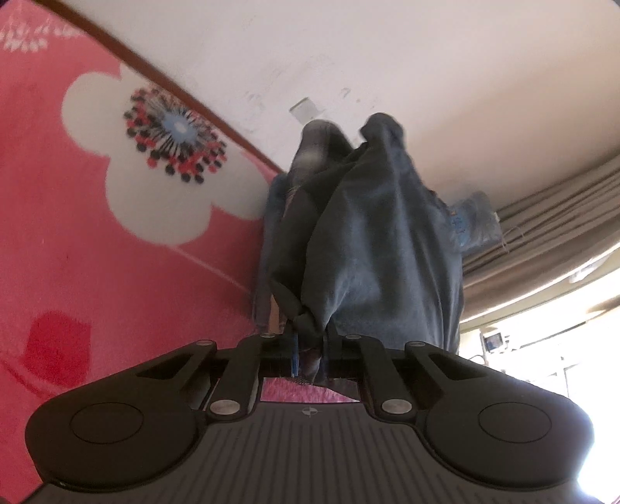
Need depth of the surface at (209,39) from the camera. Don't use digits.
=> Seventy-two centimetres.
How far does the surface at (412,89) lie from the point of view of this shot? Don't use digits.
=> Eighty-four centimetres.
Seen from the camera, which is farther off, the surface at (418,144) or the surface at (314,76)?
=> The surface at (418,144).
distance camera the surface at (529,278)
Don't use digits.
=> Ninety-eight centimetres.
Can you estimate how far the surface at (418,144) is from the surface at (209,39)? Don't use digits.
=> Eighty-five centimetres.
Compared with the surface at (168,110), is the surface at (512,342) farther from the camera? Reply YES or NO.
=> YES.
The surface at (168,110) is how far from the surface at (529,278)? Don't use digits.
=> One hundred thirty-one centimetres.
